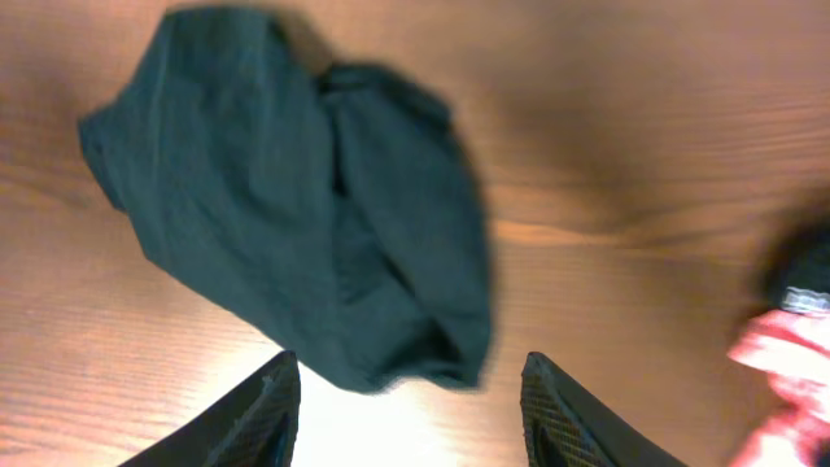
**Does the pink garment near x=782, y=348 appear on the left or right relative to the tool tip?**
Right, no doubt.

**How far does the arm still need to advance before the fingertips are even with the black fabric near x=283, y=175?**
Looks like 226 millimeters.

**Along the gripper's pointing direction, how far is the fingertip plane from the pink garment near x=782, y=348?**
167 millimeters from the fingertips.

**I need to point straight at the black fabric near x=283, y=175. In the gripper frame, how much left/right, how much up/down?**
It's 96 millimeters to the left and 20 millimeters down in the gripper's frame.

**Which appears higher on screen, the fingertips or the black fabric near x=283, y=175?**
In the frame, the black fabric near x=283, y=175 appears higher than the fingertips.

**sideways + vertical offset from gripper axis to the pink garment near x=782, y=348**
The in-plane displacement from the gripper axis to the pink garment near x=782, y=348 amounts to 265 millimeters to the right and 129 millimeters down.

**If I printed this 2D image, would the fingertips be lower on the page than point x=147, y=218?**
Yes.

